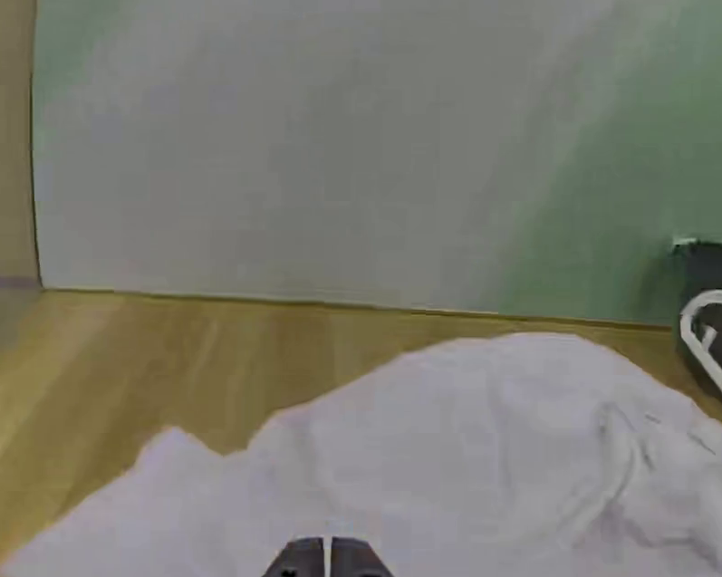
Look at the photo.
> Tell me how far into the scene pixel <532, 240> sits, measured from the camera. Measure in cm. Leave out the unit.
68.5
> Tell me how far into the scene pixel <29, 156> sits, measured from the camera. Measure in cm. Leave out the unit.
60.4
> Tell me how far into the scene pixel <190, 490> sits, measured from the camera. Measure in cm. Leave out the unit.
32.7
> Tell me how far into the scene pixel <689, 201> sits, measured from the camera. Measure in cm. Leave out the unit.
67.8
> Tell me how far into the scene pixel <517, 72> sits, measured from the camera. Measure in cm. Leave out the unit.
61.7
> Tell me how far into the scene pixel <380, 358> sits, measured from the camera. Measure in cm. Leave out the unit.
57.1
